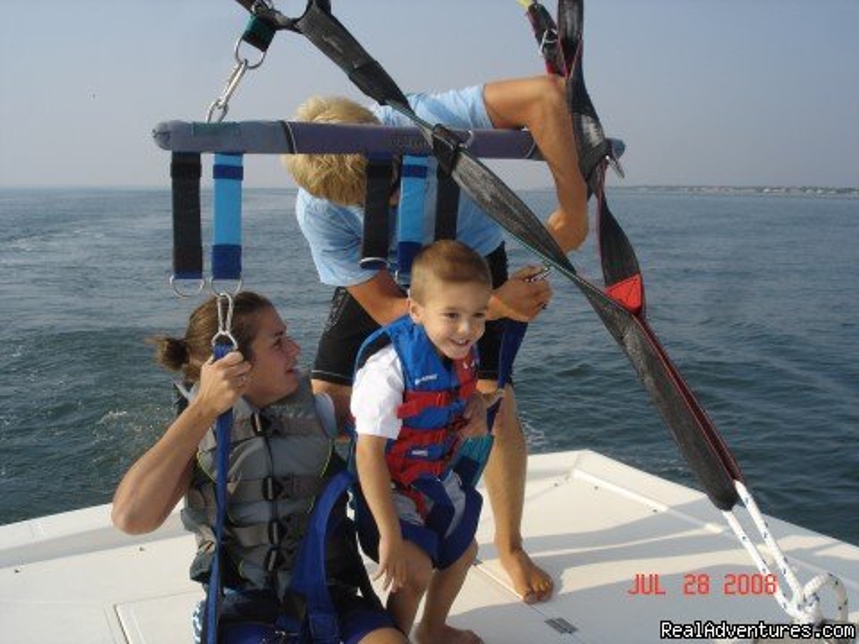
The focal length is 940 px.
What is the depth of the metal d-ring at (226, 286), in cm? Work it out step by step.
Edge pixels: (211, 287), (242, 285)
Actual size ≈ 5.9 cm
Size in pixels = √((242 − 211)² + (287 − 285)²) = 31 px
Depth = focal length × actual size ÷ size in pixels = 940 × 5.9 ÷ 31 = 178.9 cm
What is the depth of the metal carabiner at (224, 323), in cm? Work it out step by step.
Edge pixels: (221, 293), (226, 353)
Actual size ≈ 11.1 cm
Size in pixels = √((226 − 221)² + (353 − 293)²) = 60 px
Depth = focal length × actual size ÷ size in pixels = 940 × 11.1 ÷ 60 = 173.9 cm
